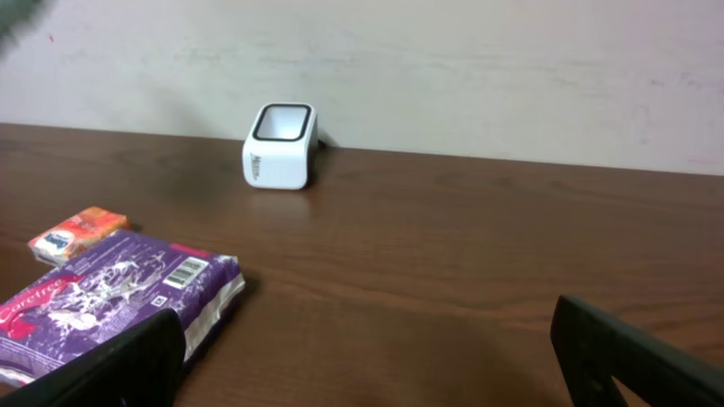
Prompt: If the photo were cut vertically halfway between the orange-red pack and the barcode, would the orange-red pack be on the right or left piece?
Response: Left.

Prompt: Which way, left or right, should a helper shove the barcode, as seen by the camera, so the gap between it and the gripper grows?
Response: Left.

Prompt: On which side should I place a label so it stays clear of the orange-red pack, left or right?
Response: Right.

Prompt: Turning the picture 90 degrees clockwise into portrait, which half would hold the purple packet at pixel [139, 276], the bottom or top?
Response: Top.

